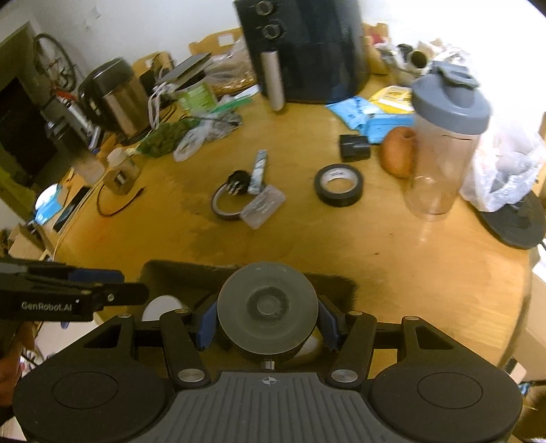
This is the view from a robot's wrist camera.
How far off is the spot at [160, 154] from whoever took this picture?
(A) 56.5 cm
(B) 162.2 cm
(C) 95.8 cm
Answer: A
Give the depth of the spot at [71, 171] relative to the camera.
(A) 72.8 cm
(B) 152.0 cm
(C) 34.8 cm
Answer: A
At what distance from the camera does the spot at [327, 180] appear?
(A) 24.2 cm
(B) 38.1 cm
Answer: B
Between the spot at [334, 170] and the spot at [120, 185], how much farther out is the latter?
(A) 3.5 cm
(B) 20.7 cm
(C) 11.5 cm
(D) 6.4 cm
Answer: C
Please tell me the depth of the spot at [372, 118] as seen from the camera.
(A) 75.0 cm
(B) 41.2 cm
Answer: B
